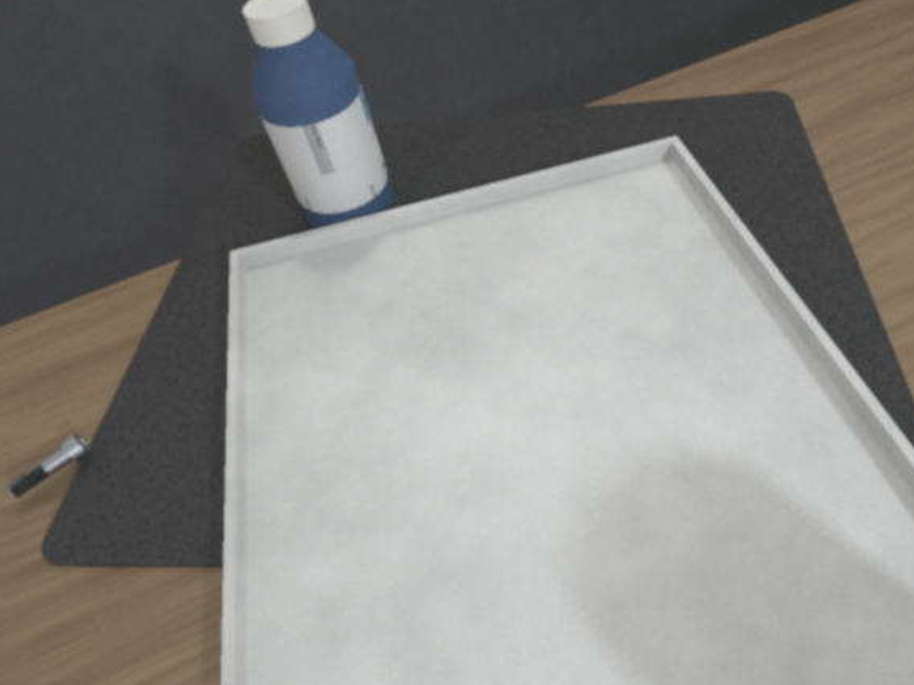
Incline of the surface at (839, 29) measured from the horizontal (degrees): 0 deg
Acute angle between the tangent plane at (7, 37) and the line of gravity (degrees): 0 deg
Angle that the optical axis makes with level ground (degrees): 49 deg
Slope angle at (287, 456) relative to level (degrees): 0 deg
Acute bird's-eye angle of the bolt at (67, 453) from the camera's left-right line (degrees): 41 deg
